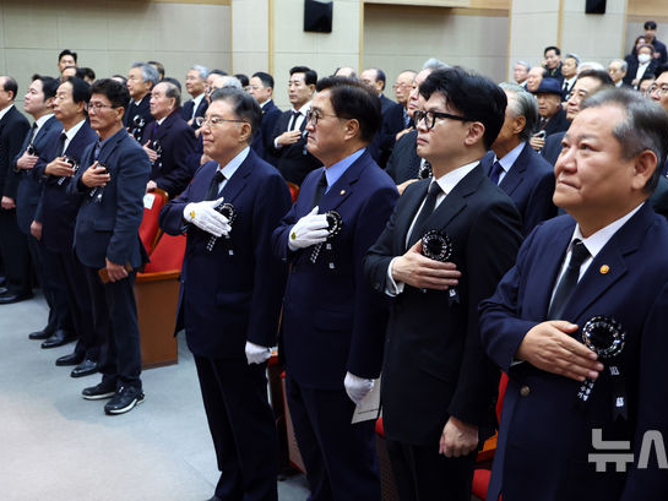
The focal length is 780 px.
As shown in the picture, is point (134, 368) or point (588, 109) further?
point (134, 368)

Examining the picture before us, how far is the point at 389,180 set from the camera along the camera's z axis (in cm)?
265

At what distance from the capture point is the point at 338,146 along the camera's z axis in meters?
2.69

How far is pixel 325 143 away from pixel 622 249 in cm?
129

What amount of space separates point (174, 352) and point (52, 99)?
1775 millimetres

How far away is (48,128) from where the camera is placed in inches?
220

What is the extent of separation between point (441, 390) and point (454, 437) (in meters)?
0.14

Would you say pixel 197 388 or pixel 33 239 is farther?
pixel 33 239

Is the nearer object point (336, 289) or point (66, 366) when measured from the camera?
point (336, 289)

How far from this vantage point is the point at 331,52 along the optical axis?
35.6 feet

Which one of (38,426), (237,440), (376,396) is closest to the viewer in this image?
(376,396)

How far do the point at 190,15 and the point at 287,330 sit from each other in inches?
374

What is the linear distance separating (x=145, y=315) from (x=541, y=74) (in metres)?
5.53

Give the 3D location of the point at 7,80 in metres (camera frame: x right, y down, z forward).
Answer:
(-2.71, -1.42, 6.61)

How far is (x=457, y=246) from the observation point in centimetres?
208

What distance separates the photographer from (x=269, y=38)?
10574 mm

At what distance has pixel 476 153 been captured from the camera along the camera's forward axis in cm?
220

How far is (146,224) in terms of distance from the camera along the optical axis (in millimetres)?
5063

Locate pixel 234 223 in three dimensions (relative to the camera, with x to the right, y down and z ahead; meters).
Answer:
(-0.38, -0.10, 3.03)

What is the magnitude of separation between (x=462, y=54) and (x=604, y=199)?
1207 cm

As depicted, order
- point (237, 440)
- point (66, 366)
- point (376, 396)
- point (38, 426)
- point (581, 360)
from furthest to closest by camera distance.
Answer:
point (66, 366), point (38, 426), point (237, 440), point (376, 396), point (581, 360)

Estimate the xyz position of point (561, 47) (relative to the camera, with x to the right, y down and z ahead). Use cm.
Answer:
(352, -314, 1200)

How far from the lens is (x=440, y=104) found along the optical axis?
2177mm
